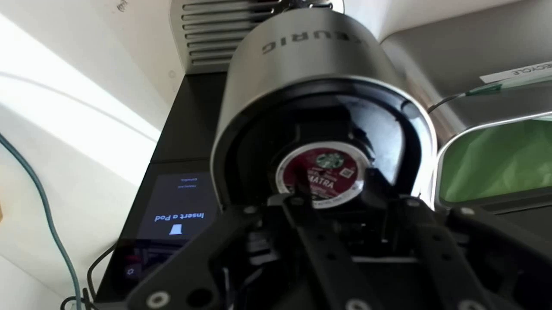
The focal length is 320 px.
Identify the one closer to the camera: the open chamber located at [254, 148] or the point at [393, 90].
the point at [393, 90]
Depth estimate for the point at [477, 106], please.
27 centimeters
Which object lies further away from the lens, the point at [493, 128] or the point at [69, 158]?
the point at [69, 158]
